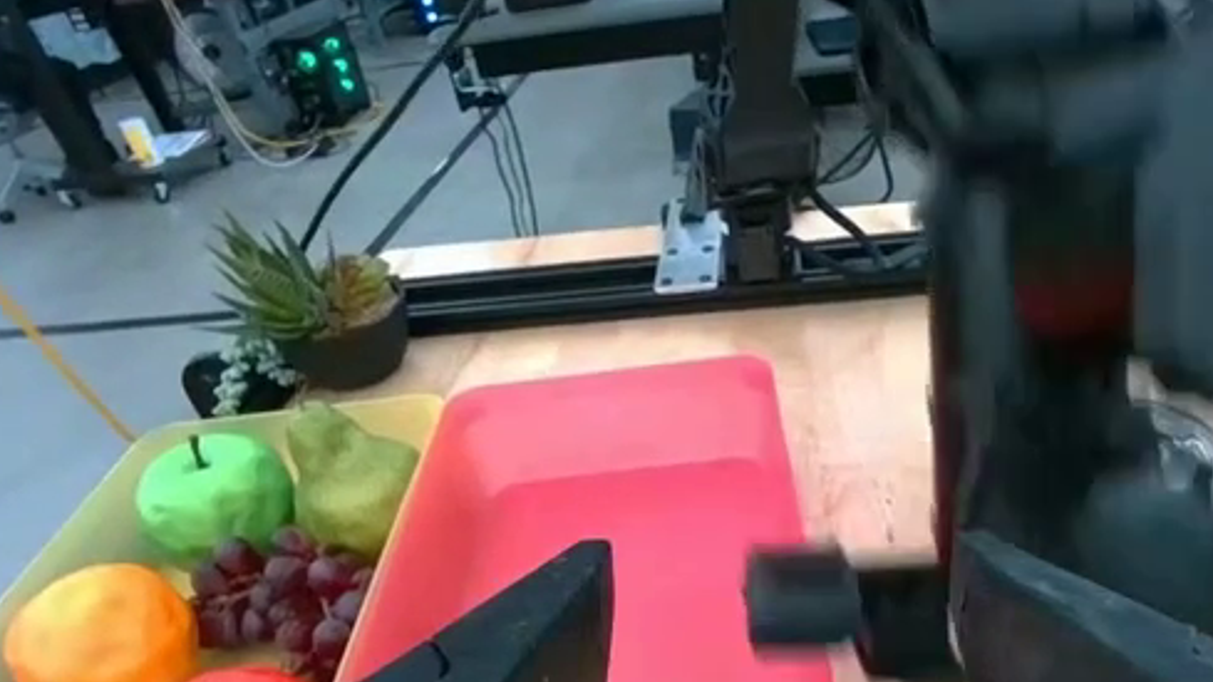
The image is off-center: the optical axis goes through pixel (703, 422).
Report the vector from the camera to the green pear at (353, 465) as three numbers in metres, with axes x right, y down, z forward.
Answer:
(-0.184, 0.022, 0.421)
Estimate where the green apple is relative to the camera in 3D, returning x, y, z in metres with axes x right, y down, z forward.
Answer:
(-0.257, 0.035, 0.419)
